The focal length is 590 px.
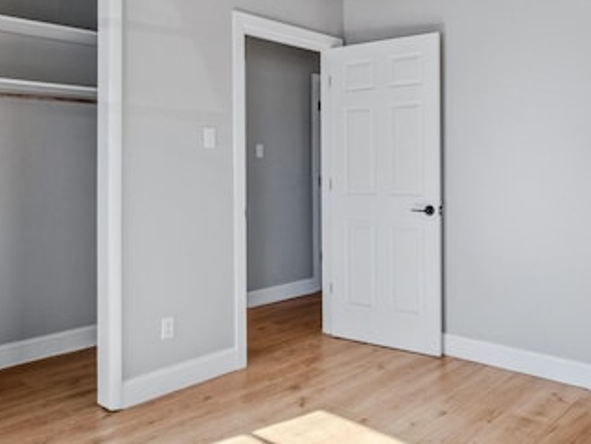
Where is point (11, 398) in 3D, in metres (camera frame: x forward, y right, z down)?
(3.32, -1.54, 0.95)

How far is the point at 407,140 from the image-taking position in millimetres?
3912

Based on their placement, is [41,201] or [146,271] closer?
[146,271]

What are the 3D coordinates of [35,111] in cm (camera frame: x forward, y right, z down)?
(380, -168, -72)

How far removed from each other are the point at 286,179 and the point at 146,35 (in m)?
2.60

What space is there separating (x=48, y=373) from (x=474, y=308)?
268 centimetres

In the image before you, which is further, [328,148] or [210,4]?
[328,148]

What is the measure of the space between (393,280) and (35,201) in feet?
7.99

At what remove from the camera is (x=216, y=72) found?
350 centimetres

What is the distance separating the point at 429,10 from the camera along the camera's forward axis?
3.86 meters

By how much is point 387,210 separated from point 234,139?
1194 millimetres

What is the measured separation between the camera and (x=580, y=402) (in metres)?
3.16

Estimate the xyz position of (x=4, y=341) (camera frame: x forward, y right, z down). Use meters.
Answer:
(3.79, -1.82, 0.74)

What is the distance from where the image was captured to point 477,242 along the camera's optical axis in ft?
12.3

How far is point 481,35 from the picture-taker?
3.63 metres

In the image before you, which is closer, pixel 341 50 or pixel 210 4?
pixel 210 4

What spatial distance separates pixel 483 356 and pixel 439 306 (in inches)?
15.9

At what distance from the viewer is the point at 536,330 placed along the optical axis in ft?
11.6

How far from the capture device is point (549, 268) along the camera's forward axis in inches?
135

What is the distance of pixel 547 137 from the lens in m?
3.41

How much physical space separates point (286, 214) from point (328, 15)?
2.00 meters
